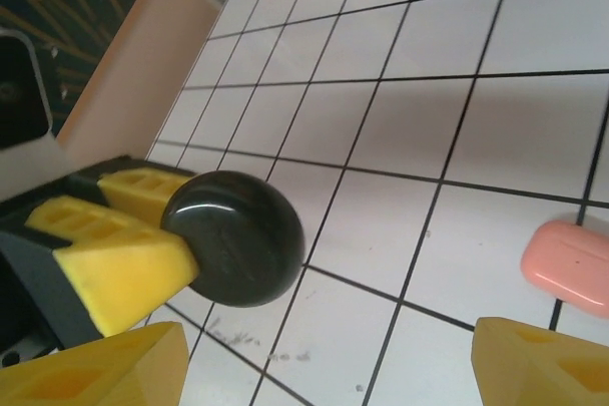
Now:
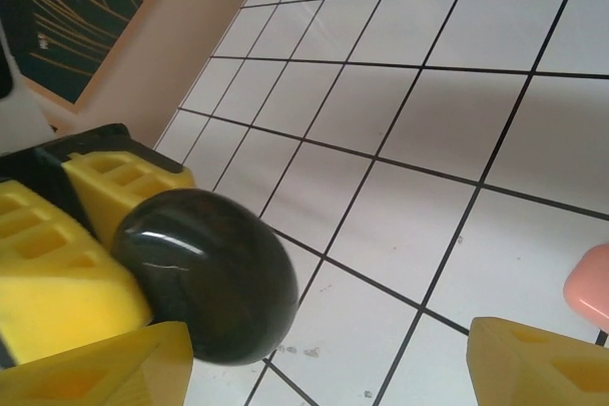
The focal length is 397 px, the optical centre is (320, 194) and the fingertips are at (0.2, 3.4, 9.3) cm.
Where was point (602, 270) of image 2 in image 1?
[550, 244]
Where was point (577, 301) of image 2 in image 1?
[533, 275]
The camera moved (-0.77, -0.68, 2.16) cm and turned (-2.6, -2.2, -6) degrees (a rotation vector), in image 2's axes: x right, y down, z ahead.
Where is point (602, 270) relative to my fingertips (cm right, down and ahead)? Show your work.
Same point in image 1: (550, 244)
Lens distortion: small
Without the rotation = (550, 244) rotated by (2.6, 2.2, 6) degrees = (564, 252)
Disparity in x = 564 - 602 = -38 px
Pixels from centre = 564 - 320 = 244 px
Depth = (focal length · move right - pixels from centre · move ahead) / disparity = (397 · (-0.77) - 244 · 2.16) / (-38) = (-305.69 - 527.04) / (-38) = -832.73 / (-38) = 21.9 cm
Right of the camera ≈ 15.8 cm
Down from the camera ≈ 4.2 cm
Offset = (right, down, depth) - fingertips = (15.8, 4.2, 21.9) - (0.2, 3.4, 9.3) = (15.6, 0.8, 12.6) cm
Is that point where the fingertips would close? no
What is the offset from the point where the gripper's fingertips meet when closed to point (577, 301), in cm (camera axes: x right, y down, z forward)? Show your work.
Same point in image 1: (533, 275)
Lens distortion: small
Without the rotation = (533, 275) rotated by (2.6, 2.2, 6) degrees = (542, 281)
Disparity in x = 542 - 577 = -35 px
Pixels from centre = 542 - 320 = 222 px
Depth = (focal length · move right - pixels from centre · move ahead) / disparity = (397 · (-0.77) - 222 · 2.16) / (-35) = (-305.69 - 479.52) / (-35) = -785.21 / (-35) = 22.4 cm
Right of the camera ≈ 14.7 cm
Down from the camera ≈ 6.1 cm
Offset = (right, down, depth) - fingertips = (14.7, 6.1, 22.4) - (0.2, 3.4, 9.3) = (14.5, 2.7, 13.1) cm
Is that point where the fingertips would close? no
